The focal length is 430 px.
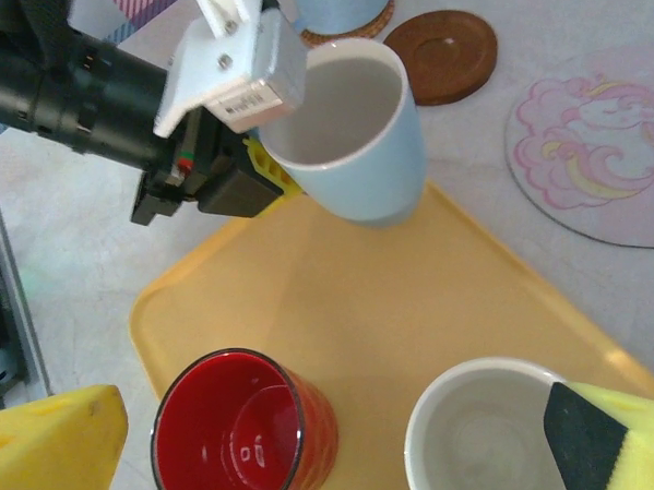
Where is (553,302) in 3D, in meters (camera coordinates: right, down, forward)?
(0.149, 0.038, 0.281)

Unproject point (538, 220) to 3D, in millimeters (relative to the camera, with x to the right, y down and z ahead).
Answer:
(155, -18, 312)

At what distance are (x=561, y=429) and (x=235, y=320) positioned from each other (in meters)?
0.287

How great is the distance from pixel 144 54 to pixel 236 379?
0.459 m

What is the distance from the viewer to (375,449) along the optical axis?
0.913 ft

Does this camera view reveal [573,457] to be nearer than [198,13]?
Yes

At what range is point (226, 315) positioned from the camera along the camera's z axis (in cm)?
35.0

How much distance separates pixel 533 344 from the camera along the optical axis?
0.907ft

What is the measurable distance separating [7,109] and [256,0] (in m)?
0.124

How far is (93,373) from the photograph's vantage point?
367 mm

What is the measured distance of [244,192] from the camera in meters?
0.251

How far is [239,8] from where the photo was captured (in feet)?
0.590

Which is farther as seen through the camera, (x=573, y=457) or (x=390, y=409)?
(x=390, y=409)

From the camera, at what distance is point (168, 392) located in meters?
0.242

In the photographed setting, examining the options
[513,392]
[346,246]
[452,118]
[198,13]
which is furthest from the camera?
[198,13]

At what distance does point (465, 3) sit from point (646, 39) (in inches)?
6.38

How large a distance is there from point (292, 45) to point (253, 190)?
8.8cm

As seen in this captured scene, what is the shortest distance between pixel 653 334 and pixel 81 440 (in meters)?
0.308

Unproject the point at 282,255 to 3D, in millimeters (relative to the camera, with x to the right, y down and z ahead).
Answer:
(-37, 9, 359)

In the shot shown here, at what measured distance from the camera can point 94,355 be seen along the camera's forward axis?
14.72 inches

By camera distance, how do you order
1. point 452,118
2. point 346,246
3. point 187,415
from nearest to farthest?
point 187,415 < point 346,246 < point 452,118

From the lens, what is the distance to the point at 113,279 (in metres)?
0.404

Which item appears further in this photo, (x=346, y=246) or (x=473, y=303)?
(x=346, y=246)
